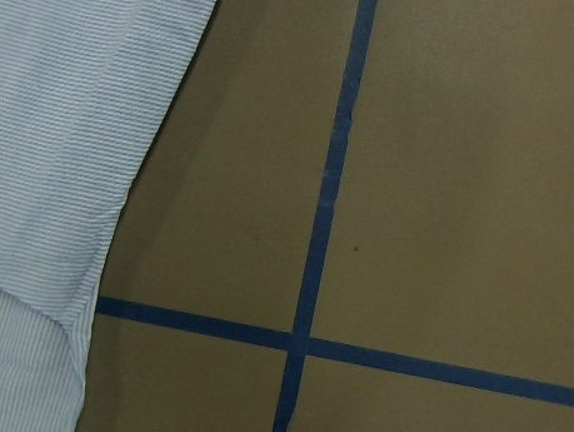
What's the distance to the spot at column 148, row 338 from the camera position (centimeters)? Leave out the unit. 31.9
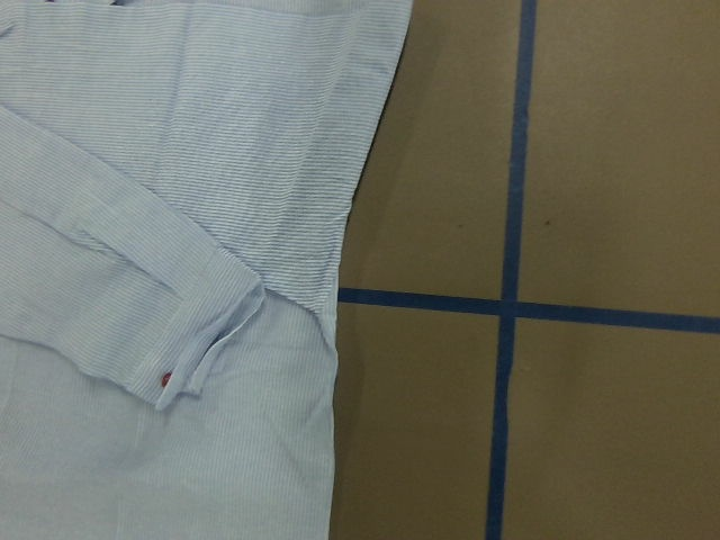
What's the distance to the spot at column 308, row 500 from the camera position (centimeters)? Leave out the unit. 33.7
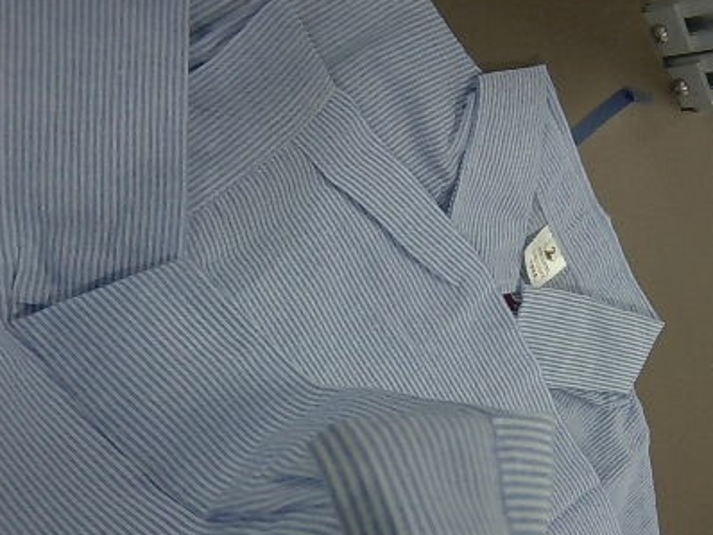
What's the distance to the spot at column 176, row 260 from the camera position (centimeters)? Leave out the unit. 32.5
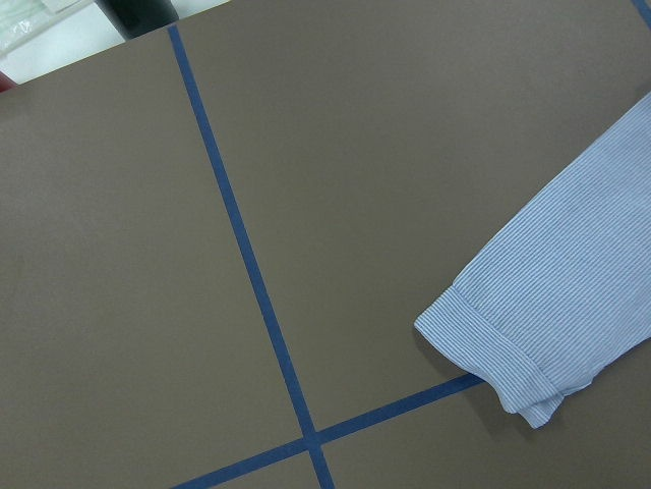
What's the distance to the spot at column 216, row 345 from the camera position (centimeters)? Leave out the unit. 38.6
